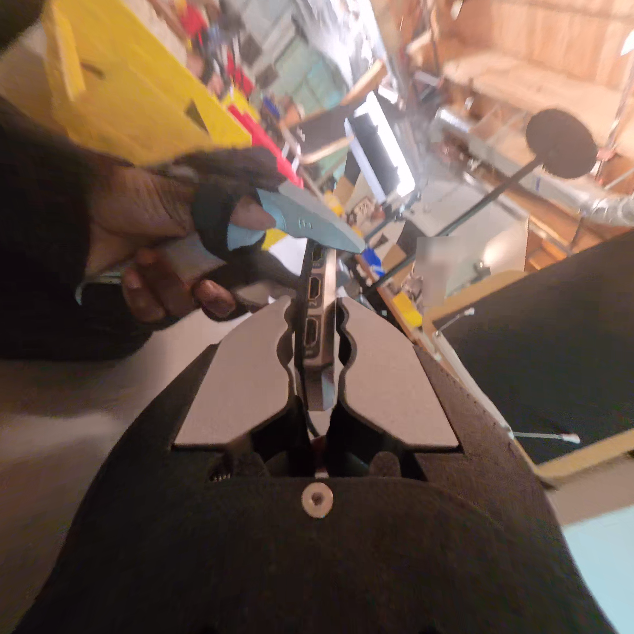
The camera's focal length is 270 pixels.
Need depth of the surface at (83, 406) from the camera.
[a] 0.15 m [b] 0.08 m
Answer: a
Is the surface at (9, 62) more distant from the camera than 0.5 m?
[a] No [b] Yes
Answer: a
i need the depth for the surface at (174, 101)
[a] 0.10 m [b] 0.81 m [c] 0.40 m [d] 0.19 m
Answer: c
If I'm looking through this camera, how far away is the surface at (259, 31)?
[a] 6.27 m [b] 3.96 m [c] 2.51 m
Answer: b
What's nearer the camera in this picture, the surface at (47, 312) or the surface at (7, 19)?
[a] the surface at (47, 312) [b] the surface at (7, 19)
Answer: a
distance camera the surface at (603, 475)
[a] 6.14 m [b] 4.22 m [c] 8.91 m [d] 2.91 m
Answer: b
